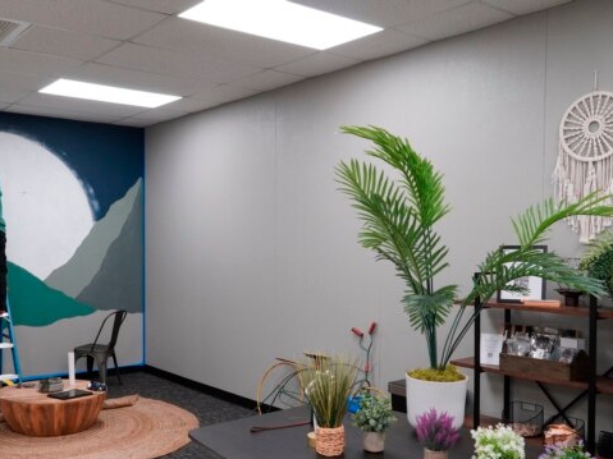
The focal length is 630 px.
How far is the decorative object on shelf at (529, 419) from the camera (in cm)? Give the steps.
Edges: (526, 401), (526, 438)
Real size ≈ 20.9 cm
Apparent size = 438 - 401 = 37 px
Distance = focal length * real size / apparent size = 630 * 20.9 / 37 = 355.9 cm
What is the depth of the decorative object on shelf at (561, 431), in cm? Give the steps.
Edges: (543, 433), (584, 429)
Real size ≈ 20.8 cm
Apparent size = sqrt((584 - 543)^2 + (433 - 429)^2) = 41 px
Distance = focal length * real size / apparent size = 630 * 20.8 / 41 = 319.6 cm
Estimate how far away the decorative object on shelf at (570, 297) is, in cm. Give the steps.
Edges: (557, 292), (583, 292)
Real size ≈ 13.2 cm
Apparent size = 583 - 557 = 26 px
Distance = focal length * real size / apparent size = 630 * 13.2 / 26 = 319.8 cm
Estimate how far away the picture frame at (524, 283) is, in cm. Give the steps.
Edges: (518, 245), (518, 302)
Real size ≈ 31.8 cm
Apparent size = 302 - 245 = 57 px
Distance = focal length * real size / apparent size = 630 * 31.8 / 57 = 351.5 cm
